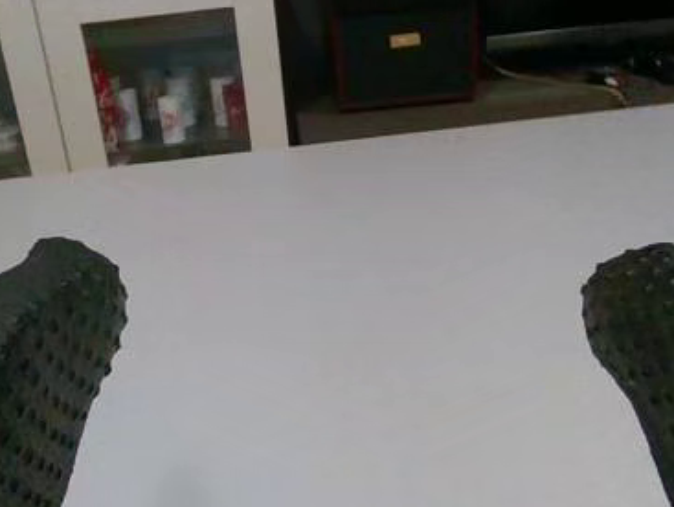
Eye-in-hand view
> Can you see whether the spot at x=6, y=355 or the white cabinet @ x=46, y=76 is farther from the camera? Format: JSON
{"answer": "white cabinet @ x=46, y=76"}
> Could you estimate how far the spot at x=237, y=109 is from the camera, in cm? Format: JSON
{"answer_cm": 113}
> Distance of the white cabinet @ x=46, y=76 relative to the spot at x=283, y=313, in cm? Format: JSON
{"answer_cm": 82}
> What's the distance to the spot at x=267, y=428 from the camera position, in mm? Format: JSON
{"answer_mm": 313}
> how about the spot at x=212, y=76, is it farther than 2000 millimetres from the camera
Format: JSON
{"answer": false}
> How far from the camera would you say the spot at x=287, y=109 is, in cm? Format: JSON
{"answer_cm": 114}
